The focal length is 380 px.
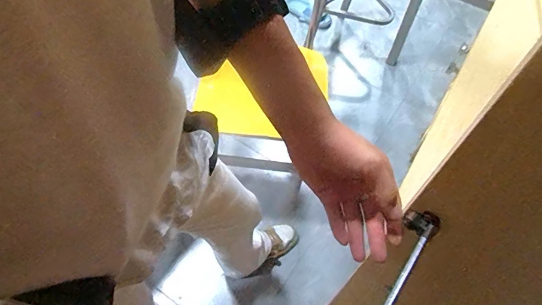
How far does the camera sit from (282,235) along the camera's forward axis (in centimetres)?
122.4

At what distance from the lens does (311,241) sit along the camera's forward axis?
1260 millimetres

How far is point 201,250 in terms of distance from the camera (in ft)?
4.063

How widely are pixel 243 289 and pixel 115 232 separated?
969 mm

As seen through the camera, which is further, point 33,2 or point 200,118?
point 200,118

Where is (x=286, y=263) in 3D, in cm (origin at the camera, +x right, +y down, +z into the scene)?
(4.9, 35.5, 122.8)

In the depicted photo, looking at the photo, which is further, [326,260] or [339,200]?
[326,260]

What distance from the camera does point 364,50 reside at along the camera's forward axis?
176.1 centimetres

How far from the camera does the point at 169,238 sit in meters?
0.481

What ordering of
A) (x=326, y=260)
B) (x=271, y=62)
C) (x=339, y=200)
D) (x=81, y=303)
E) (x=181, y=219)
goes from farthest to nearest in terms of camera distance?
(x=326, y=260)
(x=181, y=219)
(x=339, y=200)
(x=271, y=62)
(x=81, y=303)

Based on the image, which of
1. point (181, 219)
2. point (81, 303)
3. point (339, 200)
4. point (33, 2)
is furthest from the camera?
point (181, 219)

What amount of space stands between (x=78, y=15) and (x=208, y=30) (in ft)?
0.536

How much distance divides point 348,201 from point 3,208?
0.292 m

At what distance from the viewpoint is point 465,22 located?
175.6cm

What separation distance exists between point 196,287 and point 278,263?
26.3 centimetres

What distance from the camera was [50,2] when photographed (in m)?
0.177

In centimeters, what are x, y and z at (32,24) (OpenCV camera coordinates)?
(-10.9, -5.8, 17.3)

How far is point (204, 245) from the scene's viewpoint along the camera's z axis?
49.19 inches

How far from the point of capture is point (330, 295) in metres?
1.161

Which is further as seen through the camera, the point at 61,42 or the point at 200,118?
the point at 200,118

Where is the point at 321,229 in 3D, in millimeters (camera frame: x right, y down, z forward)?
(165, 253, 1271)

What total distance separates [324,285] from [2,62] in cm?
114.0

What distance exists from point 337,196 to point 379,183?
6.2cm
